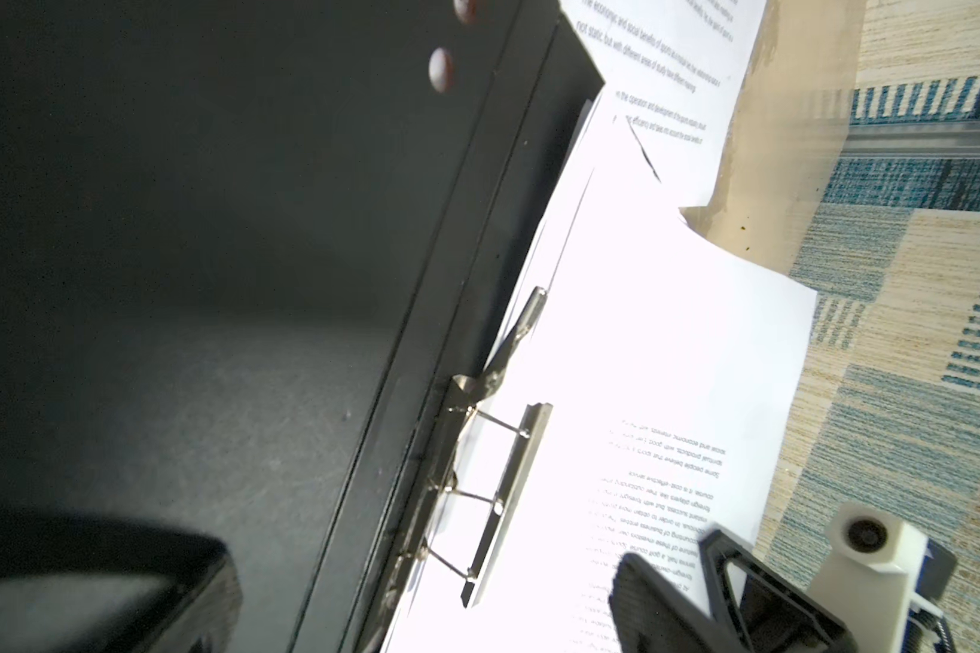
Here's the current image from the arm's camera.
The separation between the fingertips and the metal spine clip measures 33 millimetres.
The Euclidean distance from the gripper fingertips to the sheet at (668,51) is 186 millimetres.
